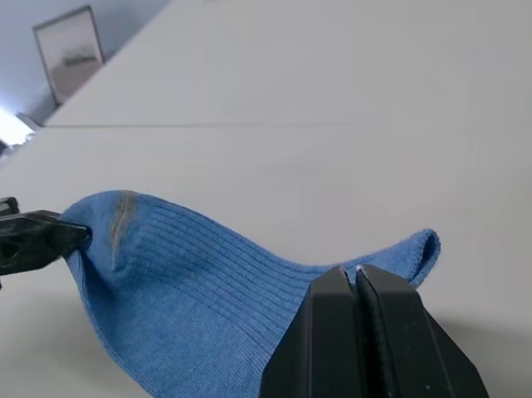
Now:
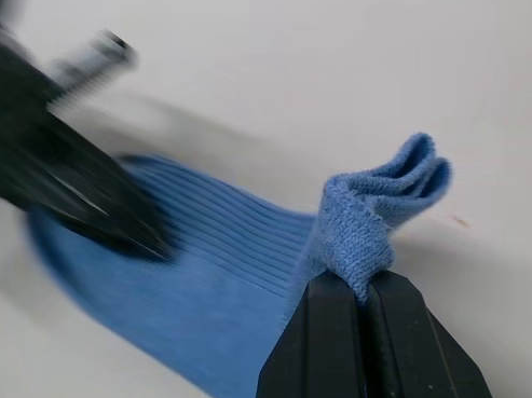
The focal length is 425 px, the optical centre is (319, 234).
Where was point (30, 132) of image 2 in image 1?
moved
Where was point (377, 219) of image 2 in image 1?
moved
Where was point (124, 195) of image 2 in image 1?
moved
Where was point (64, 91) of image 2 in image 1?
moved
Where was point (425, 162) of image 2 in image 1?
moved
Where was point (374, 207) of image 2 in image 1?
moved
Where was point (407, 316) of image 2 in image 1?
on the gripper
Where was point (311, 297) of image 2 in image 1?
on the gripper
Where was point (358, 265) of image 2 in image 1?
moved
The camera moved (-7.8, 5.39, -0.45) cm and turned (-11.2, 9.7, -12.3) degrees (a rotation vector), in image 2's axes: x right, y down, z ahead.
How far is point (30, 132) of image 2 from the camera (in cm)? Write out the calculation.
In image 1: it moved, so can't triangulate
Estimated depth: about 17.9 cm
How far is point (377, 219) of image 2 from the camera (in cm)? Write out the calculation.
In image 1: it moved, so can't triangulate
Estimated depth: about 9.1 cm
